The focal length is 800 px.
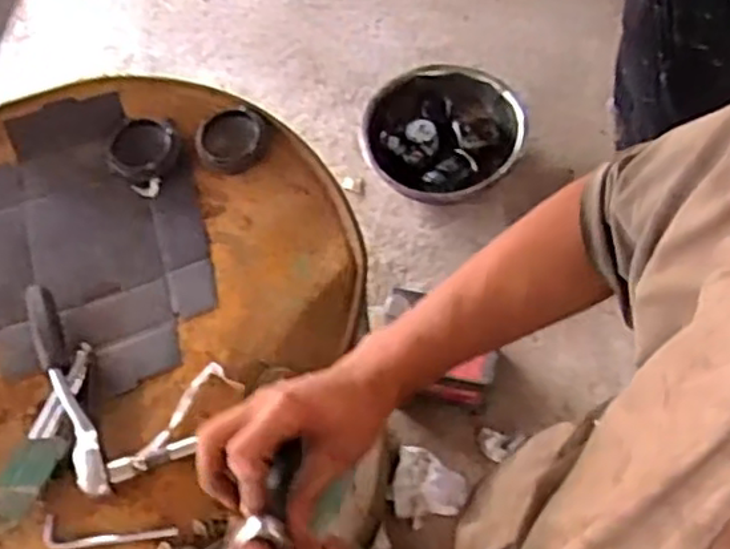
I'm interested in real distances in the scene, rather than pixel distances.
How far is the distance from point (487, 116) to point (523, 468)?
4.844 ft

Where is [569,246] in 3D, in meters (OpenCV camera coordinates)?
(0.144, -0.020, 0.562)

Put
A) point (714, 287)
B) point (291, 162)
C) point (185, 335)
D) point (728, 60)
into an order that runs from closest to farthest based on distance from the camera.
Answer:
1. point (714, 287)
2. point (185, 335)
3. point (291, 162)
4. point (728, 60)

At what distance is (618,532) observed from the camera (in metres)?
0.377

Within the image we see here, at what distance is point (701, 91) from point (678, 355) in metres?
1.055

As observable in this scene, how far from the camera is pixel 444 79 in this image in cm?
204.6

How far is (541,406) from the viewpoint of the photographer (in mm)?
1711

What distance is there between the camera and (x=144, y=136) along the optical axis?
0.916m

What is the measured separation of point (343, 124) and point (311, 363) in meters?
1.433

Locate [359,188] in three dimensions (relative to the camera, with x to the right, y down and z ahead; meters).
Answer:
(-0.013, -0.215, 1.989)

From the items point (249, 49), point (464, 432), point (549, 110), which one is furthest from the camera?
point (249, 49)

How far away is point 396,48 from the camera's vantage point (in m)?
2.265

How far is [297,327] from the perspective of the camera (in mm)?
790

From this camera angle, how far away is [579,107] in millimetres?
2087

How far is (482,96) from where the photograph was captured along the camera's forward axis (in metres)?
2.026

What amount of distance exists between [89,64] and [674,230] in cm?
227.3

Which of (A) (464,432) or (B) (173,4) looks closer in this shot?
(A) (464,432)

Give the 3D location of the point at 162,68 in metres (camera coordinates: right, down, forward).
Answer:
(-0.588, -0.600, 2.325)

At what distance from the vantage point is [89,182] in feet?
2.978

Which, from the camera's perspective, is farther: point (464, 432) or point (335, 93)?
point (335, 93)

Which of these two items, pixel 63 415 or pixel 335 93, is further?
pixel 335 93

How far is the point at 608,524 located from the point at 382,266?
151.8cm

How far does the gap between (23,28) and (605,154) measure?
1.738m
